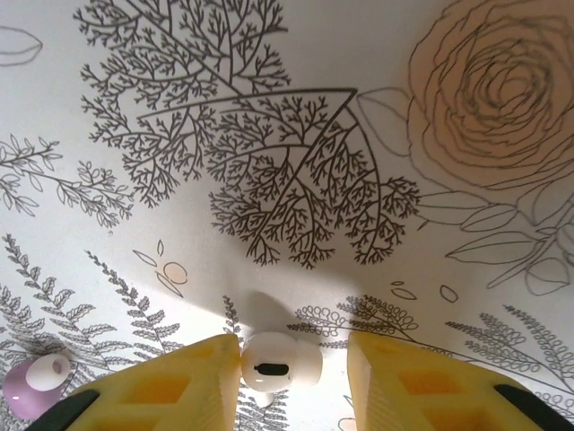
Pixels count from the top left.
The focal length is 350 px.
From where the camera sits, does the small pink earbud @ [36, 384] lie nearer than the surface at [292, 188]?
nope
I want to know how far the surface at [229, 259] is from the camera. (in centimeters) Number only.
9.3
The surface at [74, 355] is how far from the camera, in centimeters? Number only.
12.6
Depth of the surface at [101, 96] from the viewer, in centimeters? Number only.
8.1
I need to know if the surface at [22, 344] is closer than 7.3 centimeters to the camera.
nope
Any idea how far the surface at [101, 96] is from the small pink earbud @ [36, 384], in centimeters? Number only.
10.3
